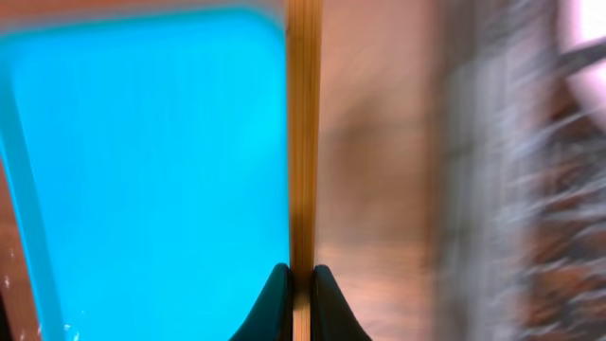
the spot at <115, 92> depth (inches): 11
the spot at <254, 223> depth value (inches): 11
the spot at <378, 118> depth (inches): 9
